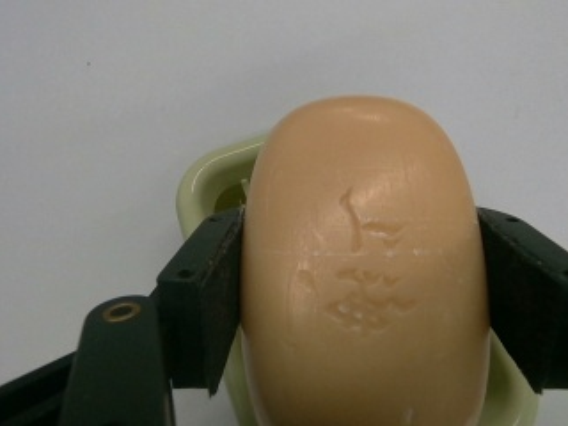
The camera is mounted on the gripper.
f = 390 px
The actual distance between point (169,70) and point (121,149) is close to 49 mm.
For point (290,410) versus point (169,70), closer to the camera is point (290,410).
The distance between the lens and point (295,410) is 71 mm.
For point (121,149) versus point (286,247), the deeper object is point (121,149).
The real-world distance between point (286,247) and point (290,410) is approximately 30 mm.
